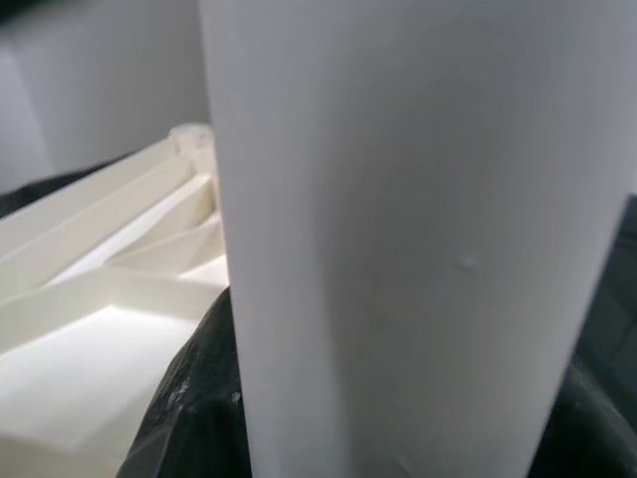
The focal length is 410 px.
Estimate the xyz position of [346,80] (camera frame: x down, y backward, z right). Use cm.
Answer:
(-1.6, -4.1, 0.3)

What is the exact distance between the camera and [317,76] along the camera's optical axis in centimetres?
4.2

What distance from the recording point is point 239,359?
6.0 centimetres

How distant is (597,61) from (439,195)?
0.070ft

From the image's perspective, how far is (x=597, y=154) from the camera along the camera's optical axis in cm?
4.7

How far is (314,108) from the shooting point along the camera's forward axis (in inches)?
1.69

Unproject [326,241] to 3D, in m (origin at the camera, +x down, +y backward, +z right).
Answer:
(0.000, -0.048, 0.001)

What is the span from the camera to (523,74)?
4.1 centimetres

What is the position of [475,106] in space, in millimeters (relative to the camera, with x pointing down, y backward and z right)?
(-14, -42, 17)

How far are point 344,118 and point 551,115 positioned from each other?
0.89 inches

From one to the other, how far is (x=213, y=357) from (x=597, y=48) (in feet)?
0.21

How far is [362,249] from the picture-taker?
0.05 m

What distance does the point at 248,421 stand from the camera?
60 millimetres

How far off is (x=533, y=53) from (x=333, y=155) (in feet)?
0.07

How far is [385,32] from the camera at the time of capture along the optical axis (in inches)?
1.56

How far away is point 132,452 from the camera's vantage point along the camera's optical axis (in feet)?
0.18
